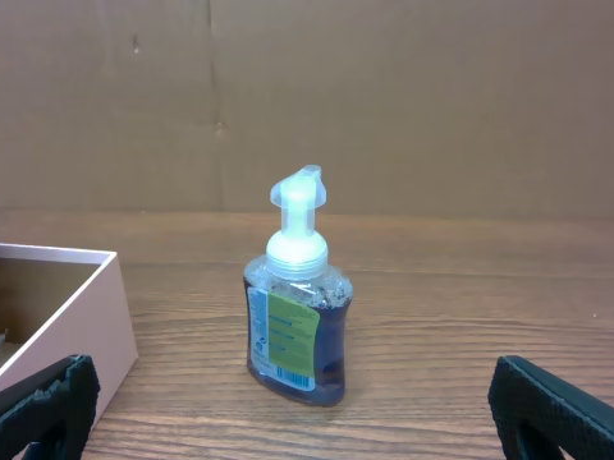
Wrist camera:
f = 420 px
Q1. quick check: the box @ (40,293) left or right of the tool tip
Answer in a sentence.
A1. With respect to the fingers, the box is located on the left.

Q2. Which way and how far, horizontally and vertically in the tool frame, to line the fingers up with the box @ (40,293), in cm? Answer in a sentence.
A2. In the gripper's frame, pointing the fingers straight at the box @ (40,293) calls for a shift of 20.2 cm left and 11.5 cm down.

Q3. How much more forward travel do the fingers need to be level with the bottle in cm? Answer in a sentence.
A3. The approach-axis offset between the TCP and the bottle is 16.2 cm.

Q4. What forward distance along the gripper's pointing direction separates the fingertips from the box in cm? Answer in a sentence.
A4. The approach-axis offset between the TCP and the box is 20.8 cm.

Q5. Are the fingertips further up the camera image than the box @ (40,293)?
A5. No.

